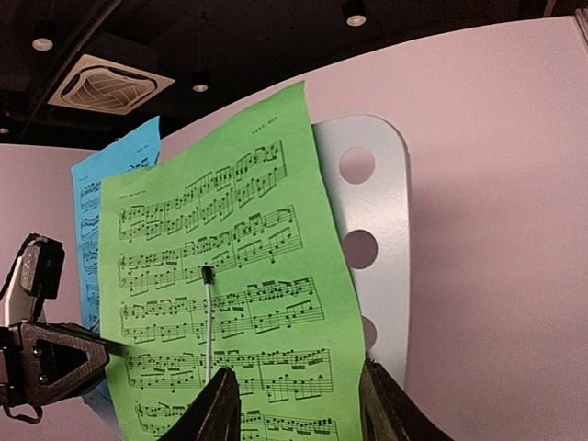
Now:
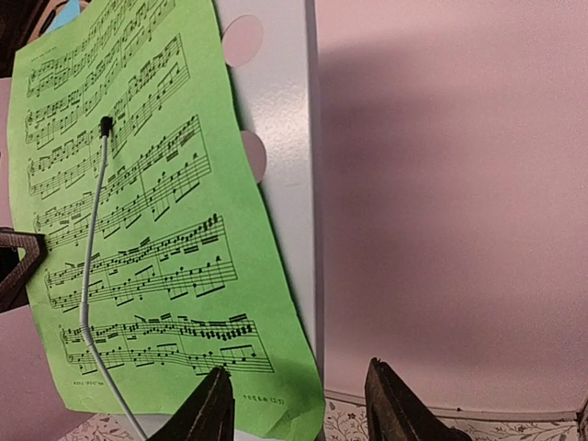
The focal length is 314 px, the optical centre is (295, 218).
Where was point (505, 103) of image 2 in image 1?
[512, 211]
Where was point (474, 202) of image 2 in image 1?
[483, 300]
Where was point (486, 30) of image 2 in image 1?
[496, 145]
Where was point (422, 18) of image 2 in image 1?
[440, 135]
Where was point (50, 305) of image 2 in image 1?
[141, 410]
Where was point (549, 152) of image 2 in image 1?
[550, 251]
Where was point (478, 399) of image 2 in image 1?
out of view
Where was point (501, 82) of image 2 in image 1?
[508, 192]
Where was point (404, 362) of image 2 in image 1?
out of view
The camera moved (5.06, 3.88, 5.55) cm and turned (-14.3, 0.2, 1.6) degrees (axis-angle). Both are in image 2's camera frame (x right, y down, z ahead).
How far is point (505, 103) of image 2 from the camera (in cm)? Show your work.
Same point in image 1: (512, 211)
Lens distortion: too large to triangulate
Estimated depth ≈ 37.2 cm
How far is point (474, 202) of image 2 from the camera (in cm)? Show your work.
Same point in image 1: (483, 300)
Lens distortion: too large to triangulate
Estimated depth ≈ 43.7 cm
